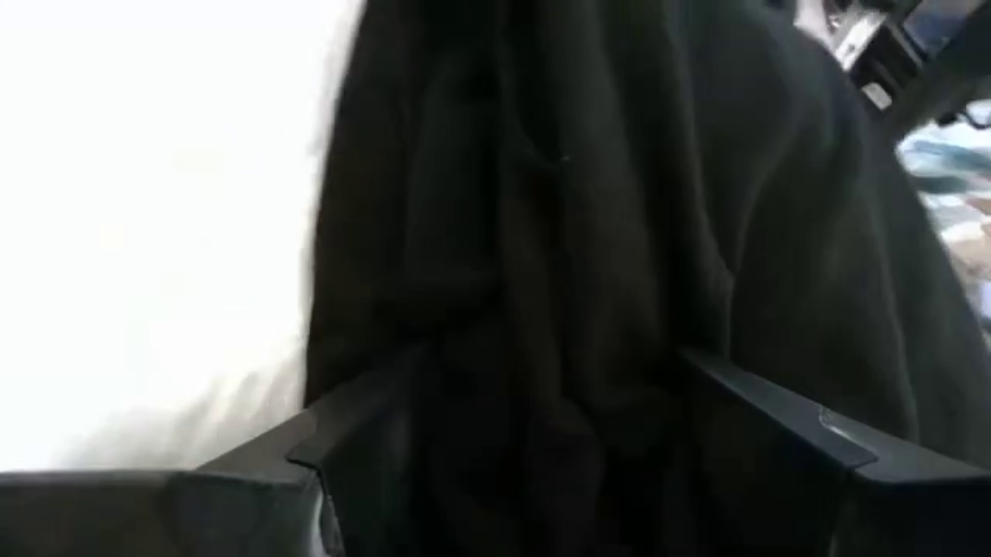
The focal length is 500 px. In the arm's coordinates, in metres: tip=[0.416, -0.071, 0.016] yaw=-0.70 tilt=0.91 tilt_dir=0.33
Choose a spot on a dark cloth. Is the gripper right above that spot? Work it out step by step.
Dark cloth: pixel (621, 265)
Spot straight below the gripper: (546, 371)
Gap right in the picture ≈ 0.002 m
Gap up in the picture ≈ 0.018 m
Picture right, in the arm's axes = (cos(yaw), sin(yaw)) = (cos(-0.70), sin(-0.70)) = (0.765, -0.644)
Picture up, in the arm's axes = (-sin(yaw), cos(yaw)) = (0.644, 0.765)
Move = gap right × picture right + gap up × picture up = 0.002 × (0.765, -0.644) + 0.018 × (0.644, 0.765) = (0.013, 0.012) m
Goal = tip + move = (0.416, -0.071) + (0.013, 0.012) = (0.429, -0.059) m
Distance to move = √(0.013² + 0.012²) = 0.018 m
Lined up (within 0.02 m)? 0.018 < 0.02, so yes
